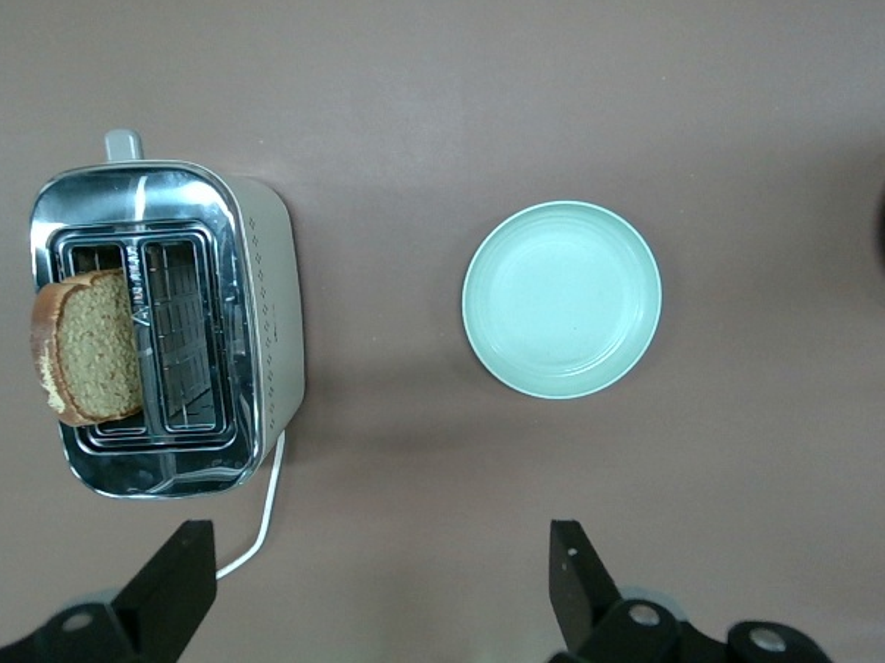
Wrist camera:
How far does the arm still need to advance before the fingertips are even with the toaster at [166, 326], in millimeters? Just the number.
258
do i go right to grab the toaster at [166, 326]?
no
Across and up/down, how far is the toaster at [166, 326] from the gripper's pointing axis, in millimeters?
left 177, up 33
